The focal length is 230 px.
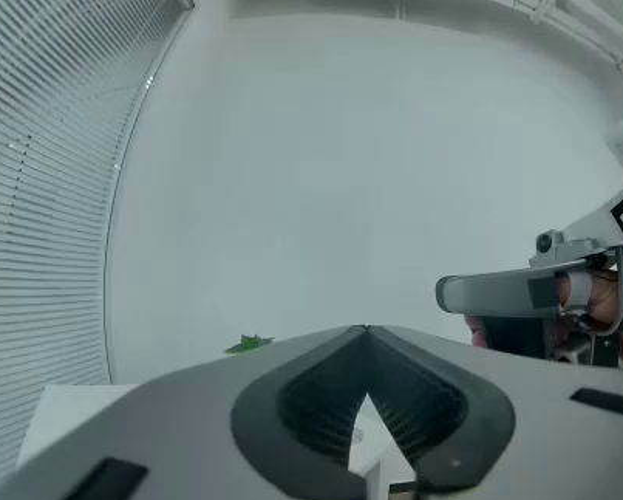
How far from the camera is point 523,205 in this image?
0.827 m

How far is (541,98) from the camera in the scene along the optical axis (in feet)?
2.624

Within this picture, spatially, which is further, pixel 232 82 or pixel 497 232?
pixel 232 82

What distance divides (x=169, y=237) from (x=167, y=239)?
0.010 m

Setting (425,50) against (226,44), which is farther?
(226,44)

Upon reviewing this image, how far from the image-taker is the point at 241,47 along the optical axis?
110.0 centimetres

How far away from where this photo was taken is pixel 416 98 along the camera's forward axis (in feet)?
3.063

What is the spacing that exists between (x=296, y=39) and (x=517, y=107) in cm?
138.7

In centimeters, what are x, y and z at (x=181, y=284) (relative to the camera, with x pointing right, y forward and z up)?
(-58.9, 105.8, -16.3)

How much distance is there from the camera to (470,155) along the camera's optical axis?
34.63 inches

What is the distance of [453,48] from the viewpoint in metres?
0.907

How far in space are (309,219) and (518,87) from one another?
150.0 centimetres

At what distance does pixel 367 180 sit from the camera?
0.952 m

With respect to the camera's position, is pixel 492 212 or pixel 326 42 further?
pixel 326 42

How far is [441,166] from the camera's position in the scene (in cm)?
90.3

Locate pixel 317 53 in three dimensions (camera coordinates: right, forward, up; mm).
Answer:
(-25, 1027, 1068)

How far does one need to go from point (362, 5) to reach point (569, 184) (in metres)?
1.769

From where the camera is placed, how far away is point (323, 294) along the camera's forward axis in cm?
95.7

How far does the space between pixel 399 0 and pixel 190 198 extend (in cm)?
183.3

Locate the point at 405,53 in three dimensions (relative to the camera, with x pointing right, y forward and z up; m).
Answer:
(0.477, 0.952, 1.107)

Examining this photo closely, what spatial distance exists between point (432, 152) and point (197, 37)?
140.4cm
